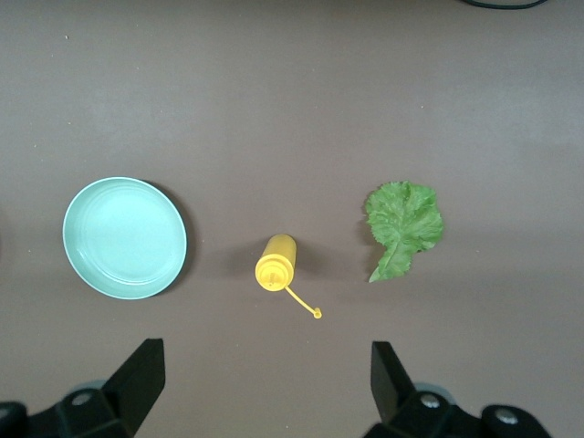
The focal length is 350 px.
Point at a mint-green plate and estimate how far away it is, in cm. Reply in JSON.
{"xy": [124, 234], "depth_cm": 57.3}
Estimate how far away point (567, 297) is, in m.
0.573
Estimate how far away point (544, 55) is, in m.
0.512
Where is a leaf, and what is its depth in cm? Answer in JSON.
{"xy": [406, 224], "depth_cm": 55.0}
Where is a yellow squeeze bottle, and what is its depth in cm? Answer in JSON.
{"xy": [275, 268], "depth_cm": 42.4}
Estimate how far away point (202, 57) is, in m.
0.528
